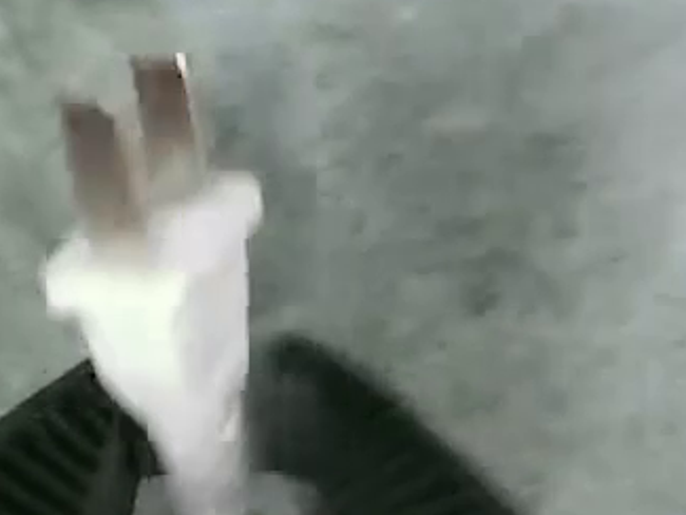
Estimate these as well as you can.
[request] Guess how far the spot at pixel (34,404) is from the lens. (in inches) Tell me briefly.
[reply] Close to 4.2 inches.
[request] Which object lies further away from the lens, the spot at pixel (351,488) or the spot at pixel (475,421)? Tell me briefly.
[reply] The spot at pixel (475,421) is further away.
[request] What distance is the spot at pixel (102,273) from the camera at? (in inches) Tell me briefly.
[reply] It's 3.9 inches away.
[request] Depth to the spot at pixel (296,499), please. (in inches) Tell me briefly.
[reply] The spot at pixel (296,499) sits about 5.9 inches away.
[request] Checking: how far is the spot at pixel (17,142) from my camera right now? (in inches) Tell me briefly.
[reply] Approximately 4.6 inches.
